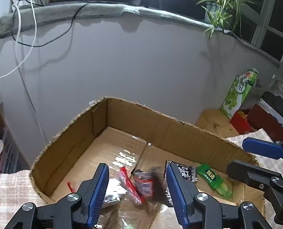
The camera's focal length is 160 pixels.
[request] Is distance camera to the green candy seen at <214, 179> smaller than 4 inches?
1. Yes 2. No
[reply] 2. No
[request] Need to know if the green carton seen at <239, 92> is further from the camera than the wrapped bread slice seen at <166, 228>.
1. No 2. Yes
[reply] 2. Yes
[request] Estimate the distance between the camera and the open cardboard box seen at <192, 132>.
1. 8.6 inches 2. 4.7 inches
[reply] 1. 8.6 inches
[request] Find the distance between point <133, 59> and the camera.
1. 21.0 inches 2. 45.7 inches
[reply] 1. 21.0 inches
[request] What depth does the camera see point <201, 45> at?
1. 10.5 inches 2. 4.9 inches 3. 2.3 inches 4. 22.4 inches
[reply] 4. 22.4 inches
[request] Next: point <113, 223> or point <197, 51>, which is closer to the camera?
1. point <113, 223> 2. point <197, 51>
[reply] 1. point <113, 223>
